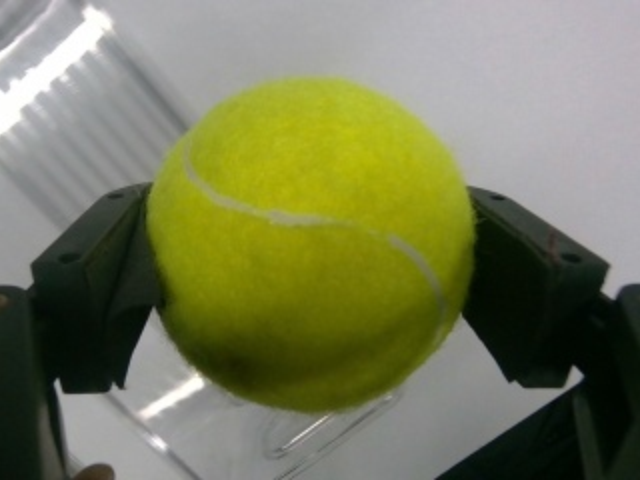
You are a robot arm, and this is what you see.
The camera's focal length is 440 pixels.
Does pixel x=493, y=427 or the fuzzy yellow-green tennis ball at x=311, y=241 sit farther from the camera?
Pixel x=493, y=427
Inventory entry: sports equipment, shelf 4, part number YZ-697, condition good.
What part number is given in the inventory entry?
YZ-697
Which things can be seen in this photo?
Tennis ball, dark gripper fingers, clear plastic object
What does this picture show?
A fuzzy yellow-green tennis ball is held between two dark gripper fingers above a pale surface with a clear, ribbed plastic object on it.
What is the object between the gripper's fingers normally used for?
Playing tennis
